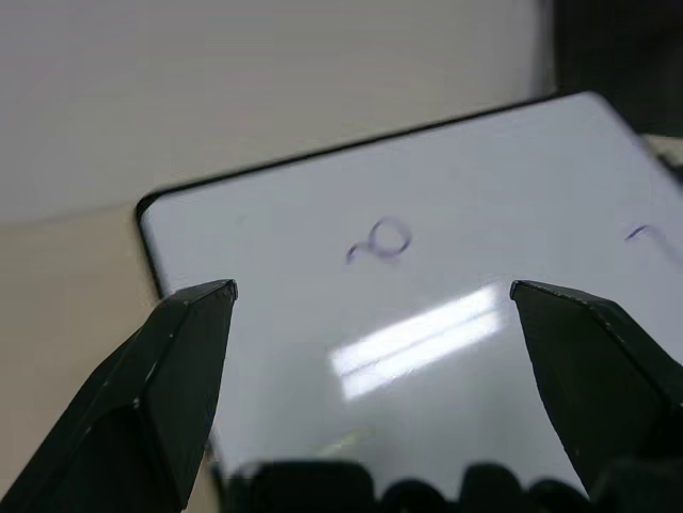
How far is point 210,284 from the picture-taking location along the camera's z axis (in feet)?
0.305

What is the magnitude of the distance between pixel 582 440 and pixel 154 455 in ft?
0.246

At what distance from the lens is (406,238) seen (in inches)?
7.52

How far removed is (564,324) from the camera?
83 millimetres

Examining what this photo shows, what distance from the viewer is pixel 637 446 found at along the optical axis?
65 mm

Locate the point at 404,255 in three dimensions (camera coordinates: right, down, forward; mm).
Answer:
(28, -1, 188)

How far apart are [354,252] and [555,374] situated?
0.108m

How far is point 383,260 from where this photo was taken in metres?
0.185

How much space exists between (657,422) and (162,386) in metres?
0.075

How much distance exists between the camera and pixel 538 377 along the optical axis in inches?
3.65

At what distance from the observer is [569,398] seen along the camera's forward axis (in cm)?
8.1

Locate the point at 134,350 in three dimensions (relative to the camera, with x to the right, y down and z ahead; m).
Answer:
(-0.033, 0.015, 0.067)

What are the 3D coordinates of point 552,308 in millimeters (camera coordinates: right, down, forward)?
(44, 11, 88)

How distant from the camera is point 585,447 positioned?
0.076m

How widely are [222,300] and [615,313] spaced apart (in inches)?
3.08

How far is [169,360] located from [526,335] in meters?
0.078

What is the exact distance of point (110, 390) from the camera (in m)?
0.061
